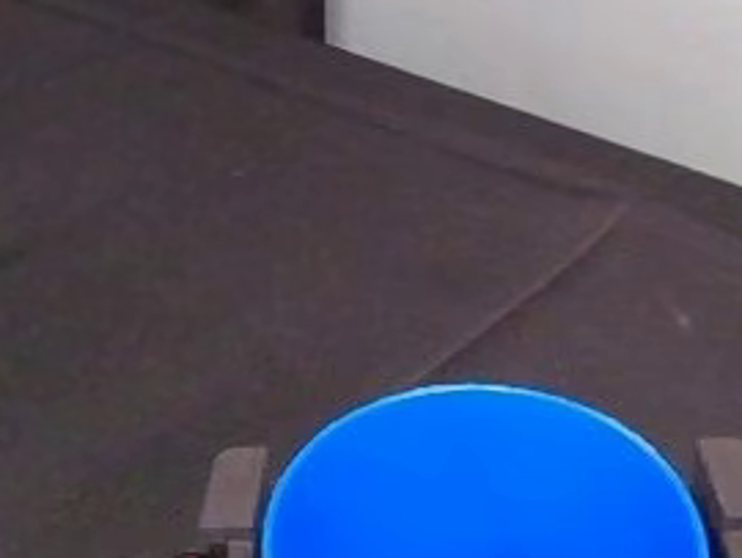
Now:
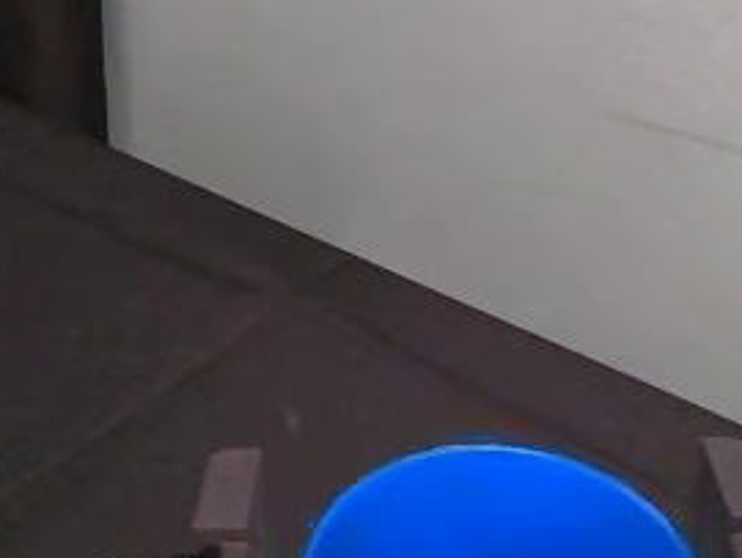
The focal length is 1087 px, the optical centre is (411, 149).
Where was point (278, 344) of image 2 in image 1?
[642, 249]
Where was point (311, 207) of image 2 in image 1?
hidden
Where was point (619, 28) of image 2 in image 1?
out of view
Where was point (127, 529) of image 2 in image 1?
hidden
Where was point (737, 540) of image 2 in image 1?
on the gripper
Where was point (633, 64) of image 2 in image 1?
out of view
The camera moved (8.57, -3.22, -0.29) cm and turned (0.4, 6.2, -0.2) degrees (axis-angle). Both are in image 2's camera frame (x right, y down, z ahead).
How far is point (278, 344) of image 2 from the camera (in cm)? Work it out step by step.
Match in image 1: (642, 249)
Lens distortion: small
Corrected for the turn = (642, 249) rotated by (-0.4, -6.2, 0.2) degrees = (521, 256)
Shift in x = 521 - 278 = 243 px
Pixels from centre = 521 - 411 = 110 px
Depth = (focal length * move right - pixels from centre * move ahead) / shift = (1087 * 8.57 - 110 * (-0.29)) / 243 = (9315.59 - (-31.9)) / 243 = 9347.49 / 243 = 38.5 cm
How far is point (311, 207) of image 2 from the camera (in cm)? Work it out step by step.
Match in image 1: hidden, so can't triangulate
Depth: about 86.3 cm
